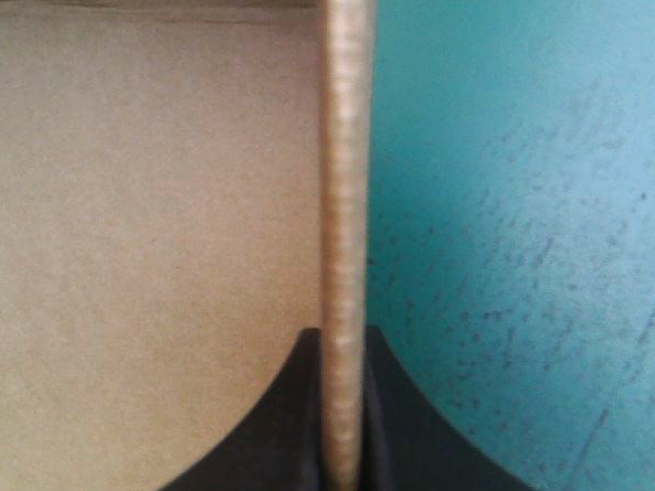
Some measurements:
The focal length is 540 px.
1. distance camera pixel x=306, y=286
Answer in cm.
18.2
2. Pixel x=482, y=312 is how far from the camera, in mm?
250
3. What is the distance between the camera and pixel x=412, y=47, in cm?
28.7
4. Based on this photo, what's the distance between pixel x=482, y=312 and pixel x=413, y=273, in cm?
3.7
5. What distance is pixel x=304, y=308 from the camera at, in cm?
18.3
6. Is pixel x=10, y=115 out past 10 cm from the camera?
Yes
